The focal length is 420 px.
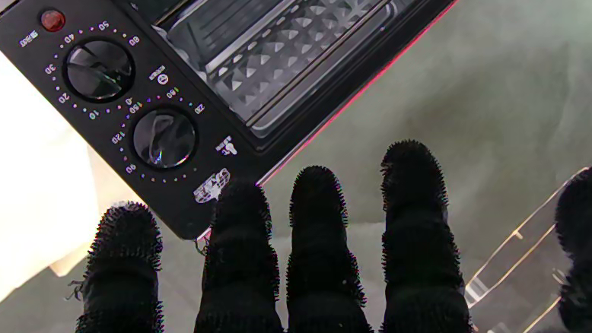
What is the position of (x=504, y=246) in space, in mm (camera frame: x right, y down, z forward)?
(361, 138, 709)

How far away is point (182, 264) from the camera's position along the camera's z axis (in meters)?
0.622

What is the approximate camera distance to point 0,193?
0.520 meters

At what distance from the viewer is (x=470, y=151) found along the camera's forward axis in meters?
0.728

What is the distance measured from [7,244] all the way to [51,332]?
5.00 inches

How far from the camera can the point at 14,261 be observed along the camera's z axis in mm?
565

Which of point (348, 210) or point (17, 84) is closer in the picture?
point (17, 84)

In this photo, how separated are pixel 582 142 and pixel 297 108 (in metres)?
0.721

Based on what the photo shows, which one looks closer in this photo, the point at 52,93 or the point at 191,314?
the point at 52,93

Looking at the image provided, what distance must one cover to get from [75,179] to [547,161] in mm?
773

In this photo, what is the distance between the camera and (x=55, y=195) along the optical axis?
570mm

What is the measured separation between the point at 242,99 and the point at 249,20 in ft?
0.281

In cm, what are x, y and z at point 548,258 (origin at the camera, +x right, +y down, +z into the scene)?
(44.2, 16.0, 71.2)

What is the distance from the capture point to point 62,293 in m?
0.587

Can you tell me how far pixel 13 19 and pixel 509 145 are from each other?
0.742m

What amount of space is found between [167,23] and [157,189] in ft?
0.374

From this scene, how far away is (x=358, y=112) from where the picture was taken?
713 millimetres

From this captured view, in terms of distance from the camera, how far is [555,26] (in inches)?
30.45

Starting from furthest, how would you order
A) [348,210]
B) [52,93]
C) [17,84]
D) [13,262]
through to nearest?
1. [348,210]
2. [13,262]
3. [17,84]
4. [52,93]

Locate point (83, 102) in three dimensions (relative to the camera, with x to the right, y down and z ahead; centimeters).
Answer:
(-12.3, -3.8, 24.8)

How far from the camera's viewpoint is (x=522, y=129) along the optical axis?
2.434ft

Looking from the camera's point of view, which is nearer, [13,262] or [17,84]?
[17,84]

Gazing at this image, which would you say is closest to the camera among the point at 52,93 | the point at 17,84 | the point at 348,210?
the point at 52,93
